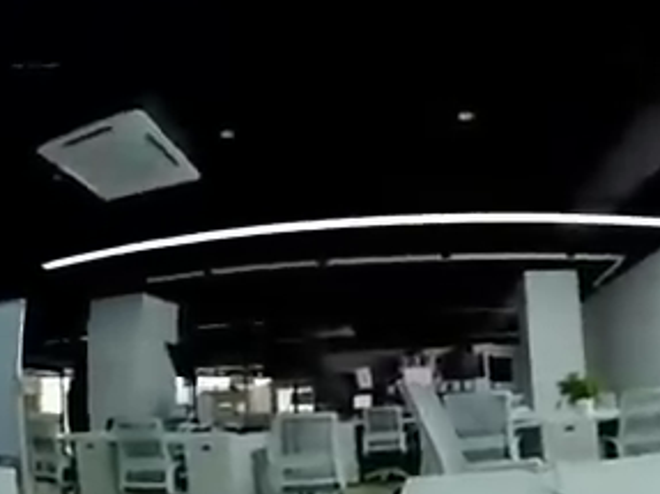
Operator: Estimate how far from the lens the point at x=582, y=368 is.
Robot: ~505.6 centimeters
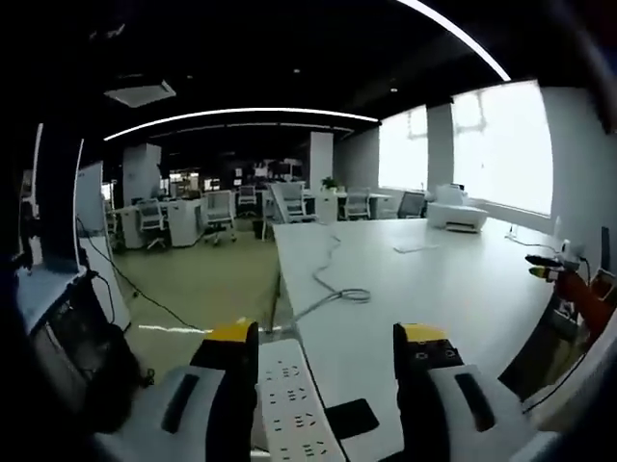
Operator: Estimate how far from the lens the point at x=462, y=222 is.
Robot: ~112.4 centimeters
